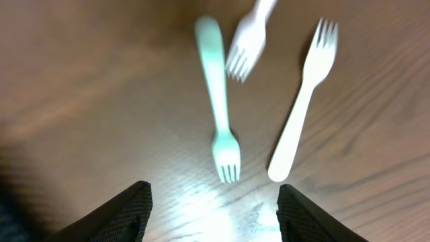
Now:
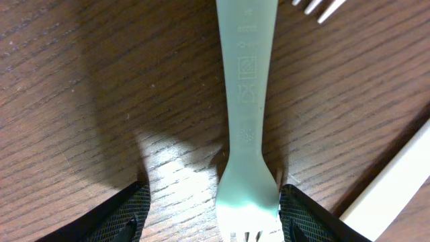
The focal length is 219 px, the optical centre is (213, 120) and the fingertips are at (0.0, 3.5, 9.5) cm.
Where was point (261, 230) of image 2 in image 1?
[234, 163]
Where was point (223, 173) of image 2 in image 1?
[214, 140]
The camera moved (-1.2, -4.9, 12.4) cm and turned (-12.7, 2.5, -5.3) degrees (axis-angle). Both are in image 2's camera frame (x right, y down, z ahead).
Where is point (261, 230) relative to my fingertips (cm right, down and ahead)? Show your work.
Same point in image 1: (234, 163)
Lens distortion: small
Corrected for the turn = (234, 163) rotated by (12.7, -2.5, 5.3) degrees = (222, 115)
Shift in y = 115 - 230 = -115 px
Pixels from centre = 115 - 120 = -5 px
Depth = (focal length * move down - pixels from centre * move ahead) / shift = (219 * (-4.9) - (-5) * 12.4) / (-115) = (-1073.1 - (-62)) / (-115) = -1011.1 / (-115) = 8.8 cm
Right of the camera = (x - centre x) * depth / focal length = (261 - 213) * 8.8 / 219 = 1.9 cm
Down from the camera = (y - centre y) * depth / focal length = (230 - 120) * 8.8 / 219 = 4.4 cm
Offset = (right, down, depth) - fingertips = (1.9, 4.4, 8.8) - (0.0, 3.5, 9.5) = (1.9, 0.9, -0.7) cm
Is that point where the fingertips would close? yes
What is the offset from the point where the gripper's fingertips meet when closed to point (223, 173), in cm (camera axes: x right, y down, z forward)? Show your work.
Same point in image 1: (214, 140)
Lens distortion: small
Corrected for the turn = (214, 140) rotated by (12.7, -2.5, 5.3) degrees = (205, 91)
Shift in y = 91 - 173 = -82 px
Pixels from centre = 91 - 120 = -29 px
Depth = (focal length * move down - pixels from centre * move ahead) / shift = (219 * (-4.9) - (-29) * 12.4) / (-82) = (-1073.1 - (-359.6)) / (-82) = -713.5 / (-82) = 8.7 cm
Right of the camera = (x - centre x) * depth / focal length = (223 - 213) * 8.7 / 219 = 0.4 cm
Down from the camera = (y - centre y) * depth / focal length = (173 - 120) * 8.7 / 219 = 2.1 cm
Offset = (right, down, depth) - fingertips = (0.4, 2.1, 8.7) - (0.0, 3.5, 9.5) = (0.4, -1.4, -0.8) cm
Is that point where the fingertips would close? maybe
